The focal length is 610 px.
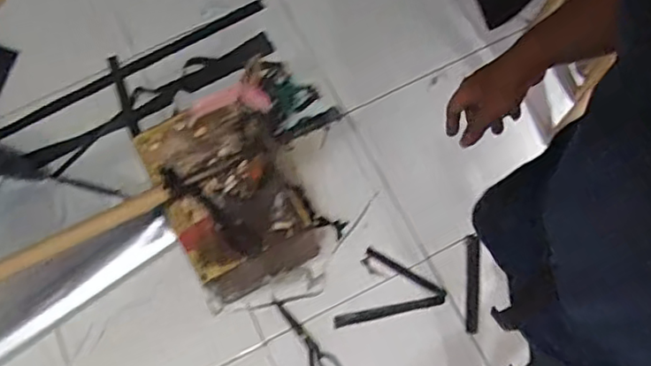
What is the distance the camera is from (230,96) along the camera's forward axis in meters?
0.798

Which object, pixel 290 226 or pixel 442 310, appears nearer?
pixel 290 226

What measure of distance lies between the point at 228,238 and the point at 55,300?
1.569ft

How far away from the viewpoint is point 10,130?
4.879 ft

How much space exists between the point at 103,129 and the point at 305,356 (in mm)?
729

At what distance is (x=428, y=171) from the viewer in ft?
4.655

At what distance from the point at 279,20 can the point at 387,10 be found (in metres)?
0.291

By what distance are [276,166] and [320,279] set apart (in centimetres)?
31.5

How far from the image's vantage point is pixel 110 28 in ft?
5.406

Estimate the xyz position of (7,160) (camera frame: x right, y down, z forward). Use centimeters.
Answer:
(-74.8, -5.3, 143.9)

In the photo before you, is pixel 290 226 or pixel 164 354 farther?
pixel 164 354

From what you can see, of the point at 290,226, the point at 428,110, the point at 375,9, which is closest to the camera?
the point at 290,226

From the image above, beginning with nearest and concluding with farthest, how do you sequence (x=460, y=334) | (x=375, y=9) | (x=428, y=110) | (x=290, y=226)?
(x=290, y=226) < (x=460, y=334) < (x=428, y=110) < (x=375, y=9)

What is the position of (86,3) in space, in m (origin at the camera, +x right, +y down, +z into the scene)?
(-0.633, -0.474, 1.618)

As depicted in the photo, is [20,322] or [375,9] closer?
[20,322]

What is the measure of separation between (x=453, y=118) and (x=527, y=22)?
90.2 cm

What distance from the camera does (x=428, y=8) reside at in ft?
5.323

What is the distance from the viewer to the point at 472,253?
4.438ft

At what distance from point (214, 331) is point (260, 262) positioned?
0.251 metres

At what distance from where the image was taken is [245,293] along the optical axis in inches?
51.21

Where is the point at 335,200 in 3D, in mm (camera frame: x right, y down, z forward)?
(23, 39, 1384)

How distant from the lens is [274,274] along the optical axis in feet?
4.192

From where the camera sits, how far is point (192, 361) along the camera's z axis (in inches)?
51.21
